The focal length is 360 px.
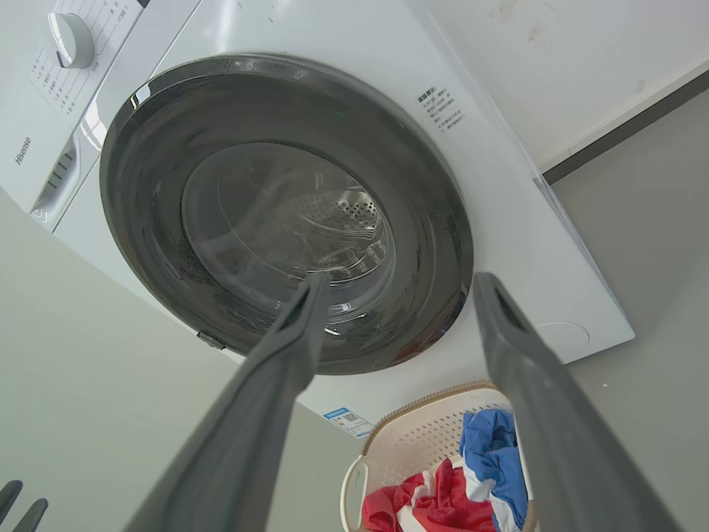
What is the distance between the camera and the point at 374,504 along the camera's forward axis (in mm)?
545

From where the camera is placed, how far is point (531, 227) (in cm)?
43.9

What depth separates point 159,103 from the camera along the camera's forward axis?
0.394m

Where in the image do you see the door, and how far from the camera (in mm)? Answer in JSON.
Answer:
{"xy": [148, 177], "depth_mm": 477}

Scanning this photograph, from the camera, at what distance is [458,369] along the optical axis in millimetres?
633

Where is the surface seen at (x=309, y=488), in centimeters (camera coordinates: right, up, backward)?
(-11.3, -55.4, -91.8)

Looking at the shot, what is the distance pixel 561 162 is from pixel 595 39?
29.8 centimetres

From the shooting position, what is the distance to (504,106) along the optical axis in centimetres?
90.3

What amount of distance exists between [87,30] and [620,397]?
84.5 cm

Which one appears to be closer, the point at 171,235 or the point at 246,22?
the point at 246,22

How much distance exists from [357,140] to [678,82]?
36.36 inches

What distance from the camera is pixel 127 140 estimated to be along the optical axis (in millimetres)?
432

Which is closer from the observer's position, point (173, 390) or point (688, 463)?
point (688, 463)

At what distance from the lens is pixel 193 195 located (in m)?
0.525

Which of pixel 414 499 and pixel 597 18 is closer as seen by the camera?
pixel 414 499

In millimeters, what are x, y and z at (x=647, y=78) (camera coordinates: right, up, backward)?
(706, 456, -788)

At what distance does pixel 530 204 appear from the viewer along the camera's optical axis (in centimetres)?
41.9

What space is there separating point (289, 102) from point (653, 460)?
63.1cm
